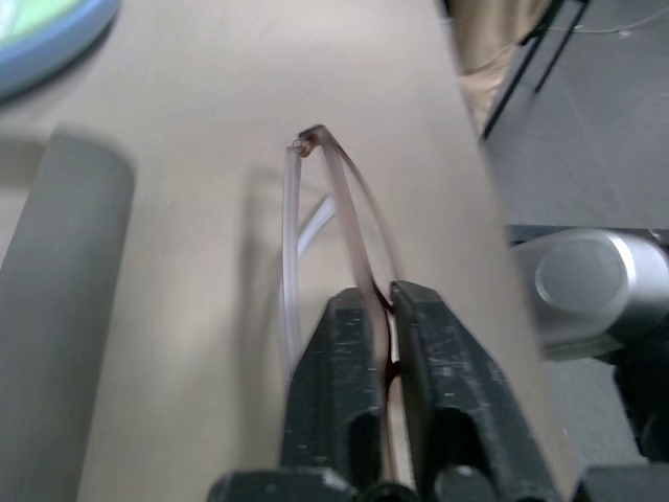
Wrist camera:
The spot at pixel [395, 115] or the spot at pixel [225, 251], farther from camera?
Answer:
spot at pixel [395, 115]
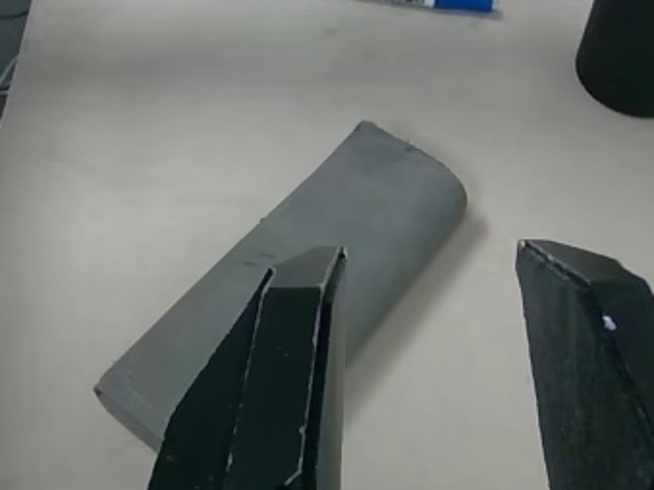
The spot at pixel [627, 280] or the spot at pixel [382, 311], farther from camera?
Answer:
spot at pixel [382, 311]
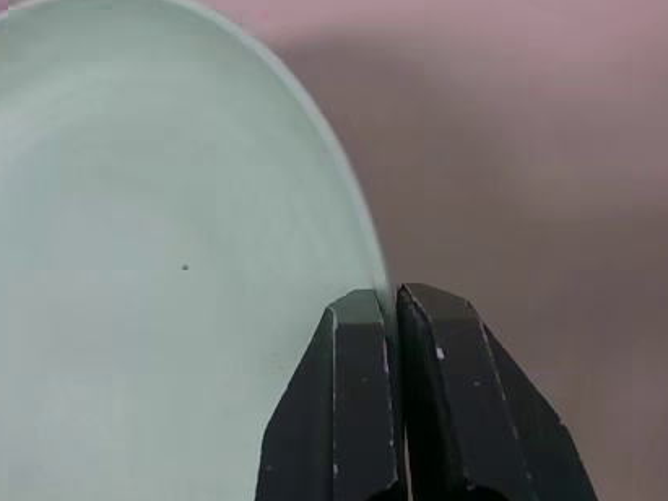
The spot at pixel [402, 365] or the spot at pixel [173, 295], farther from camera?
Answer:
spot at pixel [173, 295]
